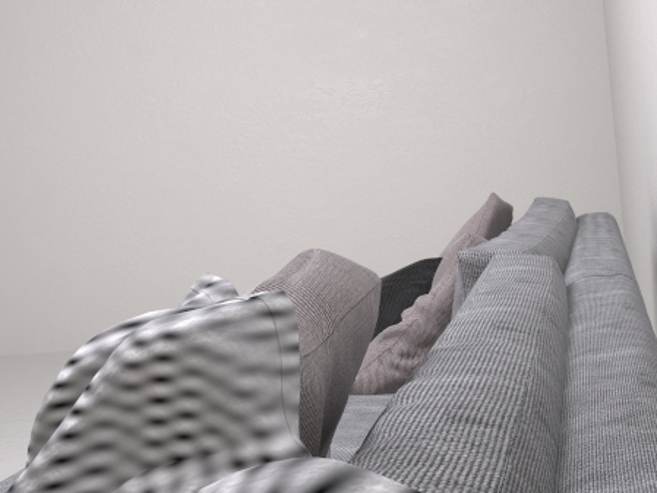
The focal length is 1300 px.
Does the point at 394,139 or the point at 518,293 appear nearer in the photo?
the point at 518,293

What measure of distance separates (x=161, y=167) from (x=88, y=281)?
739 mm

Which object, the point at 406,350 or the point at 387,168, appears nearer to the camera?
the point at 406,350

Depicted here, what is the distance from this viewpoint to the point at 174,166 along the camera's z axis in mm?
6935

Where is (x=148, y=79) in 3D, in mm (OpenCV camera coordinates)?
(-959, -892, 6924)

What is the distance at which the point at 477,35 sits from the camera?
6559mm

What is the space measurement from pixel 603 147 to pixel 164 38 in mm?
2377

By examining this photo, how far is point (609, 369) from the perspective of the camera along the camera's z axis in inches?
44.3

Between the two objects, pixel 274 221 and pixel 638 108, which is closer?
pixel 638 108

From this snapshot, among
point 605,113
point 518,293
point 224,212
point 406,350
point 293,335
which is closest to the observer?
point 293,335

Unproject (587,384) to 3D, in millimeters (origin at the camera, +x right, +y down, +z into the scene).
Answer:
(213, 112, 1067)

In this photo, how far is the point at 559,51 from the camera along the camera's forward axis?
649cm

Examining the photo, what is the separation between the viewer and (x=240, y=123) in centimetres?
684

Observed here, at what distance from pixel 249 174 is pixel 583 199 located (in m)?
1.75

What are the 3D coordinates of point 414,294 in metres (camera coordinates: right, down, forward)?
(0.19, 0.10, 2.80)

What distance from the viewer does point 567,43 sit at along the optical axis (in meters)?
6.47

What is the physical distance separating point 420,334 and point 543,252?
50 centimetres

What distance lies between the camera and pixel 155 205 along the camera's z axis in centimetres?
698

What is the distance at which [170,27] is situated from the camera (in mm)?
6874

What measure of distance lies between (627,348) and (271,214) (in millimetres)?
5675

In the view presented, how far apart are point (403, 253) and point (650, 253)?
3.34 m

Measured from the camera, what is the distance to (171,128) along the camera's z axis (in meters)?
6.92

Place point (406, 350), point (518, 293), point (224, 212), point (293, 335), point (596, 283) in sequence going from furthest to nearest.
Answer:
point (224, 212) → point (406, 350) → point (596, 283) → point (518, 293) → point (293, 335)
